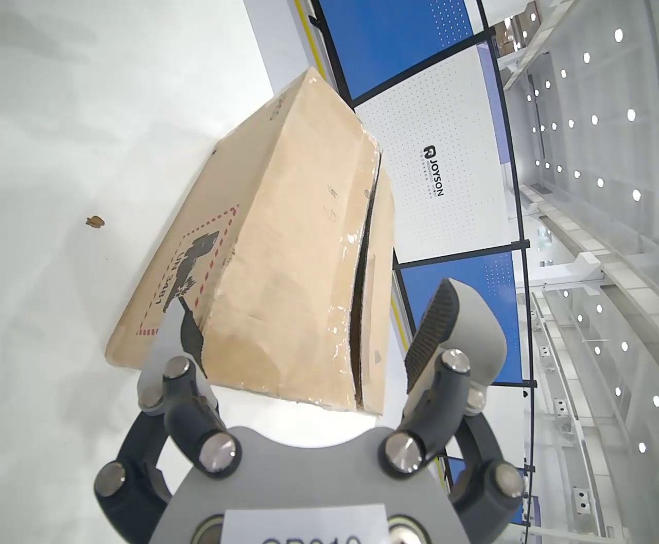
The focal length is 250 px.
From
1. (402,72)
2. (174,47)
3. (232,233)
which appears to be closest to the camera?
(232,233)

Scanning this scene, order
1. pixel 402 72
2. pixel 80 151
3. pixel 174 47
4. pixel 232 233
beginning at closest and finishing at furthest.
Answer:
1. pixel 232 233
2. pixel 80 151
3. pixel 174 47
4. pixel 402 72

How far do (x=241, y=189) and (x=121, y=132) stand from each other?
0.579ft

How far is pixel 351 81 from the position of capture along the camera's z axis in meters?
1.972

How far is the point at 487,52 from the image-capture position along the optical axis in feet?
4.976

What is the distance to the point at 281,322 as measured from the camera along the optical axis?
185mm

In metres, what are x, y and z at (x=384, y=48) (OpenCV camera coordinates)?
(0.469, -1.691, 1.762)

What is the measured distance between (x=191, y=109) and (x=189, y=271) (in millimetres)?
267

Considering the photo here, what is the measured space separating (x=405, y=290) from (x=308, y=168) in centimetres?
252.0

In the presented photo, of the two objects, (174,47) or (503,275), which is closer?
(174,47)

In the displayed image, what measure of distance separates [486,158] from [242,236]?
2.249 m

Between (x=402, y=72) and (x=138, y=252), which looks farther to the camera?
(x=402, y=72)

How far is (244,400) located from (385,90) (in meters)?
2.324

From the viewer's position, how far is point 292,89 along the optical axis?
0.247 metres

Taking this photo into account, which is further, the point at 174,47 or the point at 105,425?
the point at 174,47

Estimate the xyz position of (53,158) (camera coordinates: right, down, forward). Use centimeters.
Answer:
(-23.8, -10.4, 20.7)

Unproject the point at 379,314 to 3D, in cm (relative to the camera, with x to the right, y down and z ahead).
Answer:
(6.9, 4.9, 30.4)

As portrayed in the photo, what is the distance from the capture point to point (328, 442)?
45.1 cm

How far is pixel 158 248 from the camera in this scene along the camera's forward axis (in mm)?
274

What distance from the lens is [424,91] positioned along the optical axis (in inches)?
70.24

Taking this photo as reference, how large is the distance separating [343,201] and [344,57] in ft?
7.730

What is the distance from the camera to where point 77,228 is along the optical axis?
217 millimetres

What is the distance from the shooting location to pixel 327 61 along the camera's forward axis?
1996mm
